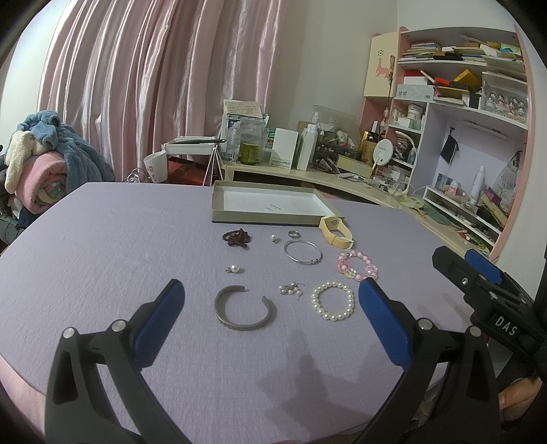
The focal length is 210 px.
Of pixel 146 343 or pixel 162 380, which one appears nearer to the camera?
pixel 146 343

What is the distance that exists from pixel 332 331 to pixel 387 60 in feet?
4.948

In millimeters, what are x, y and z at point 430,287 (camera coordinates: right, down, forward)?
(314, 127, 317)

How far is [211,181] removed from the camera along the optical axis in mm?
834

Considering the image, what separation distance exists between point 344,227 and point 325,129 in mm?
926

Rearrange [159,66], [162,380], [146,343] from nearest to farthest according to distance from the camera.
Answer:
[146,343]
[162,380]
[159,66]

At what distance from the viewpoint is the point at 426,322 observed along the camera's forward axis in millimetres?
62

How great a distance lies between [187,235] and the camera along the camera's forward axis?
347 millimetres

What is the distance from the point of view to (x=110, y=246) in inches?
10.65

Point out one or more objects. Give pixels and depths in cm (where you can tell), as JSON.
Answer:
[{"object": "single pearl", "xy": [233, 268], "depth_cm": 28.7}, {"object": "white pearl bracelet", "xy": [332, 300]}, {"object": "grey open cuff", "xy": [244, 308], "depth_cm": 23.5}, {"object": "ring", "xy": [293, 234]}, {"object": "pink bead bracelet", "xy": [357, 264]}, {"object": "thin silver bangle", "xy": [303, 252]}]

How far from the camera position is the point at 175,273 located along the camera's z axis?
0.262 m

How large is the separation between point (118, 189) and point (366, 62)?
1.650 m

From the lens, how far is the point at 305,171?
3.341ft

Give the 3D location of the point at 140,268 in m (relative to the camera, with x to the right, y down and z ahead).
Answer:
(-0.187, 0.064, 0.251)

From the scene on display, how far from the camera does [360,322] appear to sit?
23.5 cm

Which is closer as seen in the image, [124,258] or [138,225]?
[124,258]

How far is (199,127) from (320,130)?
0.696 metres

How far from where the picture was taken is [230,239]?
0.351 m
